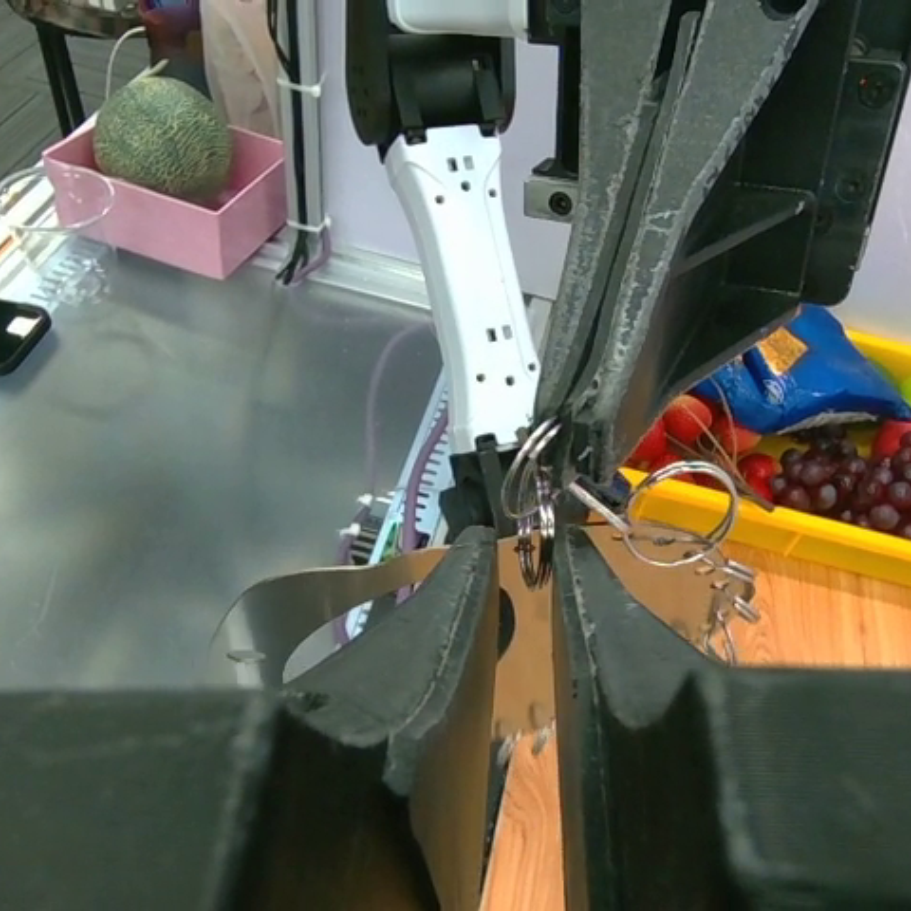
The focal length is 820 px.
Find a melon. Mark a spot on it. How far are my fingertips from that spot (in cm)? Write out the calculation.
Where the fingertips would meet: pixel (492, 549), depth ~ 14.9 cm
Melon: pixel (162, 137), depth ~ 70.8 cm
Forward = object depth - fingertip depth = 70.8 - 14.9 = 55.9 cm
Right of the fingertips ~ -31.2 cm
Down from the fingertips ~ -29.2 cm
Total distance = sqrt(forward**2 + right**2 + down**2) = sqrt(55.9**2 + (-31.2)**2 + (-29.2)**2) = 70.4 cm
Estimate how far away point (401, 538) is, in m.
0.620
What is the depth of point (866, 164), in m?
0.160
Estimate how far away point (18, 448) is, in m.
0.614
